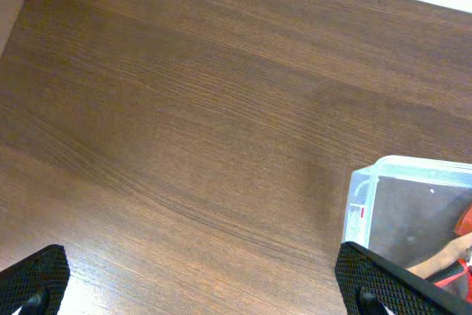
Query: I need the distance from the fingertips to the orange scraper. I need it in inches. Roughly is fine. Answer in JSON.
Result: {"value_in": 17}
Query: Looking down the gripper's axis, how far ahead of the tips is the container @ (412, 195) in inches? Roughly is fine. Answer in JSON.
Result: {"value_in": 10}
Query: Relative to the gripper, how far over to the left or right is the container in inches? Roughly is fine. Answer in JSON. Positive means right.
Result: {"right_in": 11}
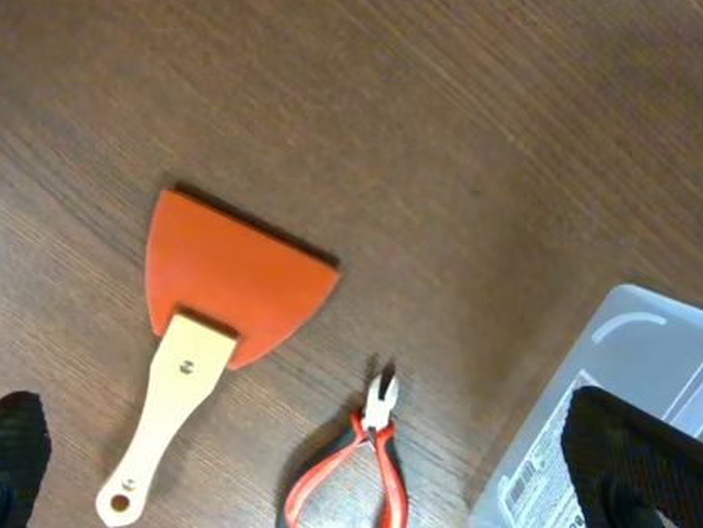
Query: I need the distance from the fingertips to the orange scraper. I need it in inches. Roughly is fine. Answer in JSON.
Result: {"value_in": 7}
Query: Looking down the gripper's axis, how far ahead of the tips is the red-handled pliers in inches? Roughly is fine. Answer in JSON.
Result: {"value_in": 6}
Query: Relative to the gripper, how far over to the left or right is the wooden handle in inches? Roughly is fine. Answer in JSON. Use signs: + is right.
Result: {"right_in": -2}
